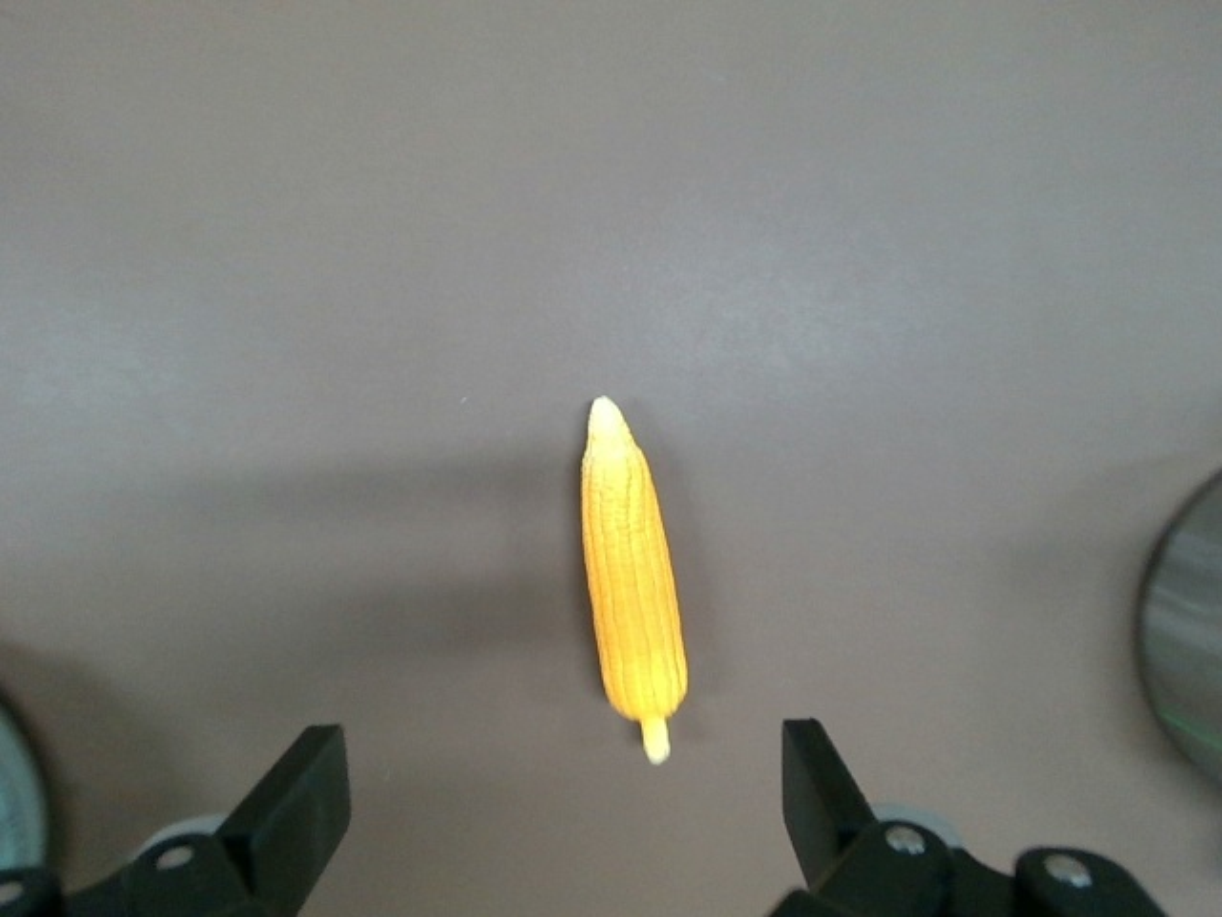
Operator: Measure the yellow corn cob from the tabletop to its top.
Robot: approximately 1.6 in
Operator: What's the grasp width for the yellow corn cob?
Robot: approximately 1.9 in
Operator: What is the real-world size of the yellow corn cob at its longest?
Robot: approximately 8.5 in
